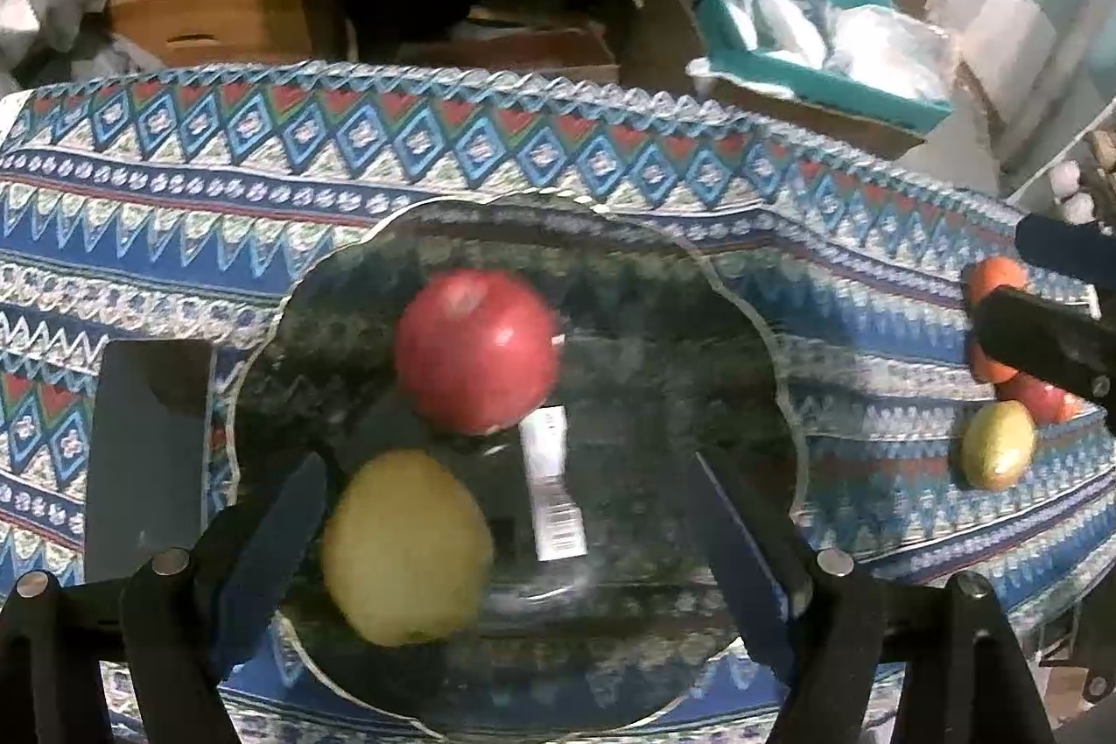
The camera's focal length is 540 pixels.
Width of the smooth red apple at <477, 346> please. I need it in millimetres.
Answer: 70 millimetres.
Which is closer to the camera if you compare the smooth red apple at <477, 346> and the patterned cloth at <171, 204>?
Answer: The smooth red apple.
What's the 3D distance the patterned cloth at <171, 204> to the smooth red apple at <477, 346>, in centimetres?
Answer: 21.3 centimetres.
